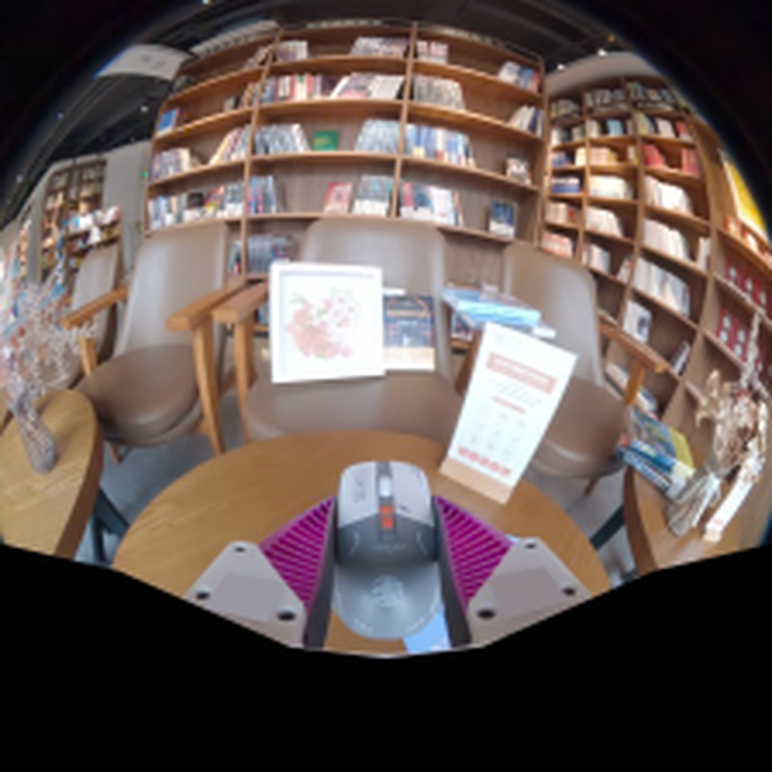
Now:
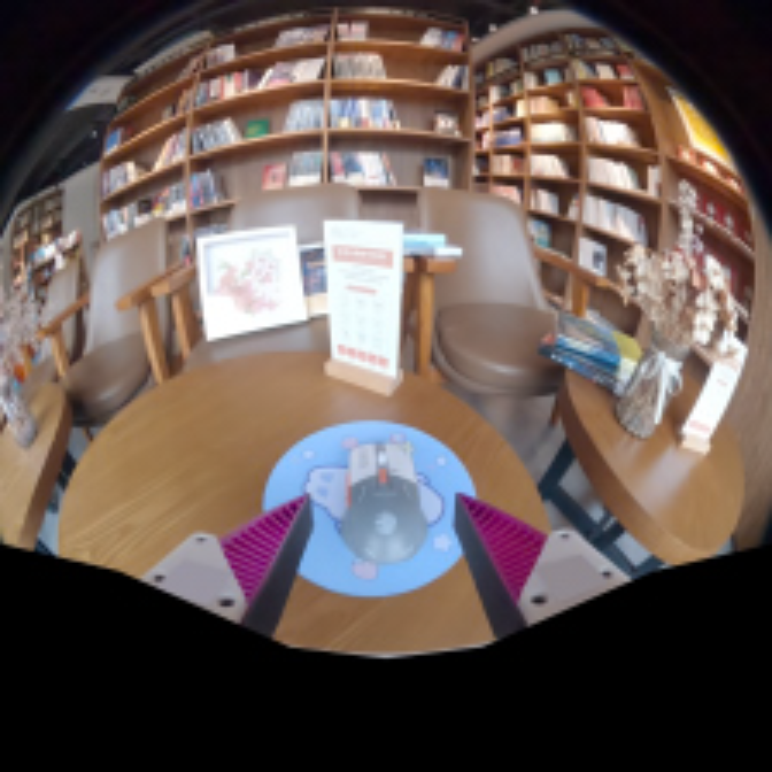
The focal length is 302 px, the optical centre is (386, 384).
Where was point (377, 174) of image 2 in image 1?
[446, 212]
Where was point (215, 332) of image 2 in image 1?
[281, 374]
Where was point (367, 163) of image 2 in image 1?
[437, 199]
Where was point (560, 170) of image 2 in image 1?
[615, 228]
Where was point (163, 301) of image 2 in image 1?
[218, 320]
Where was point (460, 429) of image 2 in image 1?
[563, 540]
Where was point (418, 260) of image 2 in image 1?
hidden
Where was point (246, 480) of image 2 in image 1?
hidden
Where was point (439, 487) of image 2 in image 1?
hidden
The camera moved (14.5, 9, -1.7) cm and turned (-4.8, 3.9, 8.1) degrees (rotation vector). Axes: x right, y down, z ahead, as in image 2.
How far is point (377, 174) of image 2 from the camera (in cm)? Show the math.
Same point in image 1: (446, 212)
Lens distortion: too large to triangulate
Estimated depth: about 142.4 cm
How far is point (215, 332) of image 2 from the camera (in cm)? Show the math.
Same point in image 1: (281, 374)
Lens distortion: too large to triangulate
Estimated depth: about 68.4 cm
